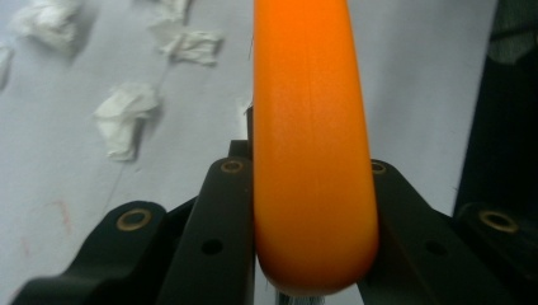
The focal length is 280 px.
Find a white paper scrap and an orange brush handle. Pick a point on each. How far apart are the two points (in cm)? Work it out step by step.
White paper scrap: pixel (133, 99), depth ≈ 15.2 cm
Orange brush handle: pixel (315, 200), depth ≈ 6.3 cm
Gap in the image plane ≈ 9.4 cm
Depth gap = 15.2 − 6.3 = 8.9 cm
Straight-line distance = √(gap in the image plane² + depth gap²) = √(9.4² + 8.9²) = 12.9 cm
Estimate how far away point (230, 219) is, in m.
0.064
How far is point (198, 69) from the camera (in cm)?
17.2
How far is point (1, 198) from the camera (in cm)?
15.0
